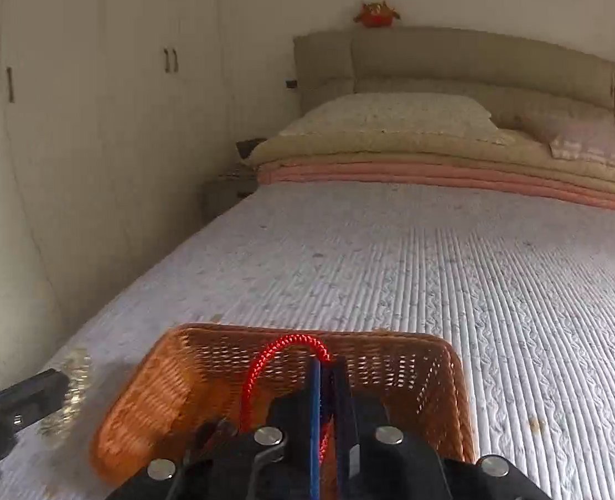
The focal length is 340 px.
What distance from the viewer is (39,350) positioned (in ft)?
2.82

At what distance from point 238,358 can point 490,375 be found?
0.26 meters

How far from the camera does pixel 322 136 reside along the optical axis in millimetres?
1034

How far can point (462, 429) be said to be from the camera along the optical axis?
7.48 inches

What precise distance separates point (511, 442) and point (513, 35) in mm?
1776

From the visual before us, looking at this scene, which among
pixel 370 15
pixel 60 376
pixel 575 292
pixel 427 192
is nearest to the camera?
pixel 60 376

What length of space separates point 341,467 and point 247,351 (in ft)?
0.86

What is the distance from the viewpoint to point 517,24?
1161 mm

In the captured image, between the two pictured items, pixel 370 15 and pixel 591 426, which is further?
pixel 370 15

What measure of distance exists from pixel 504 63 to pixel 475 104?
457mm

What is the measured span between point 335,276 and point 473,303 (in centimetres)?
21.0

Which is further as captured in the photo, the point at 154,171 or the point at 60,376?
the point at 154,171

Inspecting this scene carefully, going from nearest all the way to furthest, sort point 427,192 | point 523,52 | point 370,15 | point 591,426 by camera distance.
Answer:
point 591,426, point 427,192, point 523,52, point 370,15

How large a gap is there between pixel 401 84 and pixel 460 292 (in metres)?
1.25

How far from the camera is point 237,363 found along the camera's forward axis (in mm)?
324

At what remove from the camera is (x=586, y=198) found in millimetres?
791

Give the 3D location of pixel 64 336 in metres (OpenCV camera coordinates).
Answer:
(-0.887, 0.282, 0.977)

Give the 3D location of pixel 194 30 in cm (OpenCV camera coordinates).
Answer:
(-61.5, -118.8, 148.2)

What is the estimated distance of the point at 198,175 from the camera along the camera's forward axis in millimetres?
1719

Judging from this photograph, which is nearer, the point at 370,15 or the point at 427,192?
the point at 427,192

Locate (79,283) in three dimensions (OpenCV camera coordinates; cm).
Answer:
(-84.7, 9.8, 105.6)

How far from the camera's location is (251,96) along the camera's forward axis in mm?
1810

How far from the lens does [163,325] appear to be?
44.2 cm
